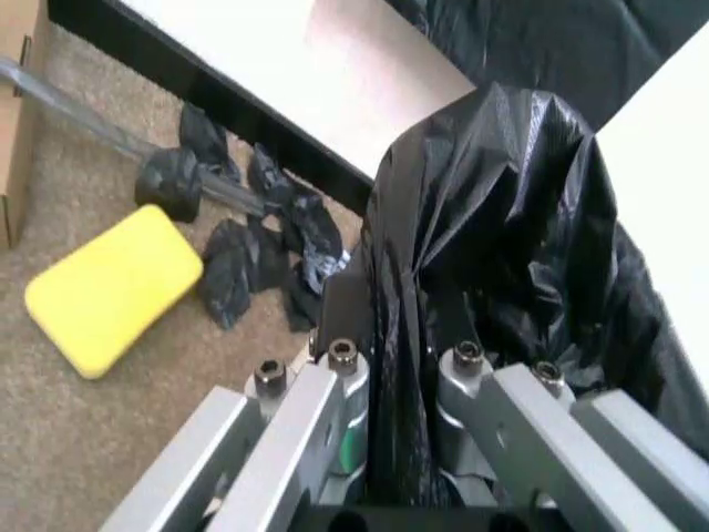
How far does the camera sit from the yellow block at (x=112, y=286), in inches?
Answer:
11.2 inches
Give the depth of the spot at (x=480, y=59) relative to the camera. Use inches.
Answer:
14.0 inches
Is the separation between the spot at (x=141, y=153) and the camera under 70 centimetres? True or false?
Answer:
true
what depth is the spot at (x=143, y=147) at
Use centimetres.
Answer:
32.9 centimetres
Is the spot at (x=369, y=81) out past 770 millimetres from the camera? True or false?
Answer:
false
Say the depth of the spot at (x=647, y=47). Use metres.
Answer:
0.350 metres
